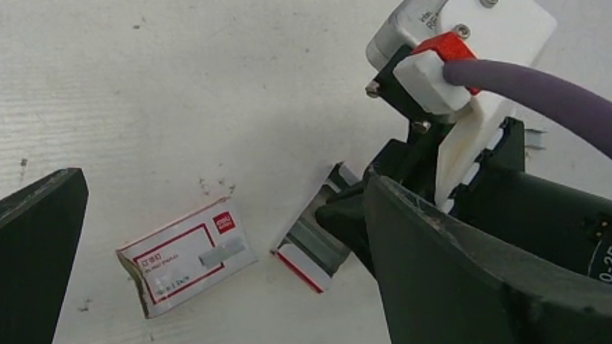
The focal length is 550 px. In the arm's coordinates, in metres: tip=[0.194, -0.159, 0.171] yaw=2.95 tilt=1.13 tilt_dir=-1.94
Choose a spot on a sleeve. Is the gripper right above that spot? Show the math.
Sleeve: at (186, 258)
Where the gripper would land: (129, 213)
Error right in the picture ≈ 0.030 m
Error up in the picture ≈ -0.024 m
Picture right, in the arm's axes = (cos(yaw), sin(yaw)) = (cos(2.95), sin(2.95)) = (-0.982, 0.190)
Picture up, in the arm's axes = (-sin(yaw), cos(yaw)) = (-0.190, -0.982)
Move = error right × picture right + error up × picture up = 0.030 × (-0.982, 0.190) + (-0.024) × (-0.190, -0.982) = (-0.025, 0.029) m
Goal = tip + move = (0.194, -0.159) + (-0.025, 0.029) = (0.169, -0.130) m
Distance to move = √((-0.025)² + 0.029²) = 0.038 m
Lined up (within 0.02 m)? 0.038 ≥ 0.02, so no
